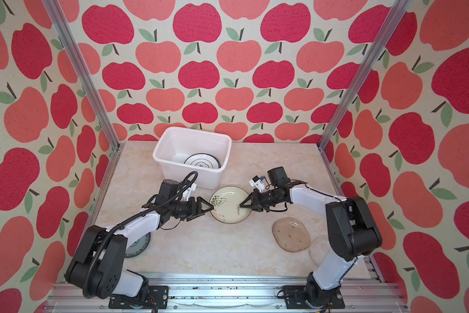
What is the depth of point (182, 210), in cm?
76.7
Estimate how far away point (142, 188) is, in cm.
105.6
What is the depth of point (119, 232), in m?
0.49
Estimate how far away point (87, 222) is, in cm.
98.9
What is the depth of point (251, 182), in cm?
91.3
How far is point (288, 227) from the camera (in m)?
0.93
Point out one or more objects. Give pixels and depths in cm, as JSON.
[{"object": "brown glass plate", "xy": [290, 233], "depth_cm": 90.8}]
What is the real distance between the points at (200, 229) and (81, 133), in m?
0.66
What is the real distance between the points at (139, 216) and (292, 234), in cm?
64.5
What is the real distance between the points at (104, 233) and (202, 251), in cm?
47.4
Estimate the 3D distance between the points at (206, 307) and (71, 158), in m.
0.78
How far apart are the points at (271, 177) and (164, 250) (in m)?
0.52
